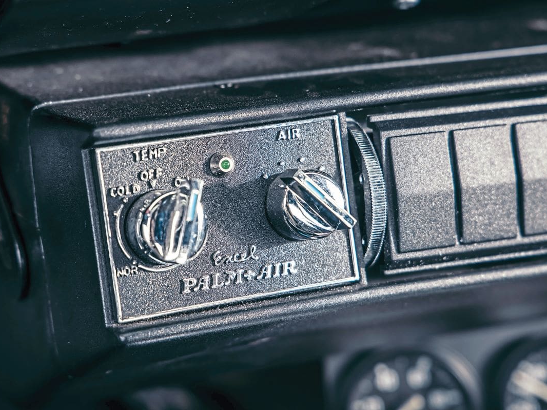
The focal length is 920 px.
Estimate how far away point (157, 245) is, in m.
0.282
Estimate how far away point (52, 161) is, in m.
0.305
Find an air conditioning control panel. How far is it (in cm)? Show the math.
Pixel: (229, 216)
Edges: (105, 238), (352, 194)
Apparent span = √((352 - 105)² + (238 - 194)²) = 251 px
Physical span ≈ 8.2 cm
Depth = focal length × physical span / apparent span = 920 × 8.2 / 251 = 30.1 cm
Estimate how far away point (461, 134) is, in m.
0.317
